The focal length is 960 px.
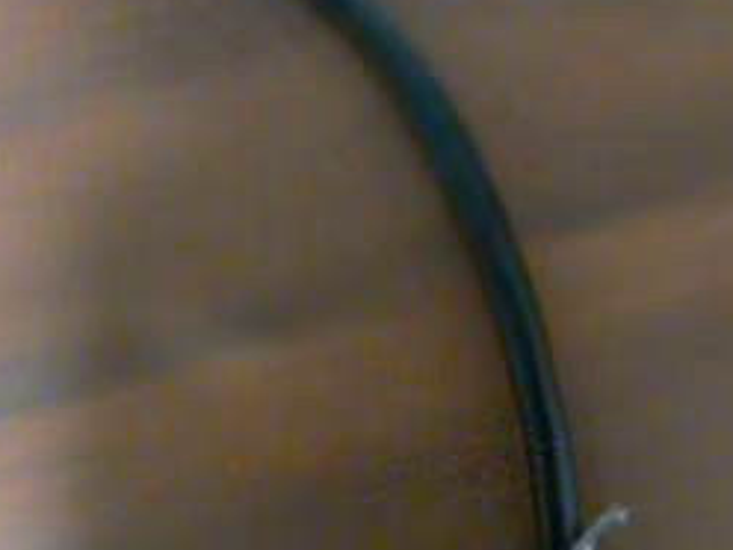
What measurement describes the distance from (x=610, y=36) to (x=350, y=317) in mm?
40

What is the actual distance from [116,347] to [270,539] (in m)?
0.025

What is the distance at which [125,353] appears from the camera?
0.103 meters

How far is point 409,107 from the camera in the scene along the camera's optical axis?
0.333ft

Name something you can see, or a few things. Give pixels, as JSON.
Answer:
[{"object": "black cable", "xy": [468, 178]}]

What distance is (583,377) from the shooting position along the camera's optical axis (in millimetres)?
98

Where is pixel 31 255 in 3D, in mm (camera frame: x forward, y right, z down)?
(104, -33, -2)

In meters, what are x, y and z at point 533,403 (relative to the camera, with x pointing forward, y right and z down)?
(0.098, 0.017, 0.013)

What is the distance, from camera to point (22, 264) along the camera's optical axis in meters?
0.104

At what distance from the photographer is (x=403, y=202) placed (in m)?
0.101

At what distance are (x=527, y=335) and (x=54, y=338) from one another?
0.048 meters

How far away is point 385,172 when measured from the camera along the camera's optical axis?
0.101 metres

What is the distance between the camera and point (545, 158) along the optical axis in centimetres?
10.0

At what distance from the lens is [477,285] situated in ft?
0.327
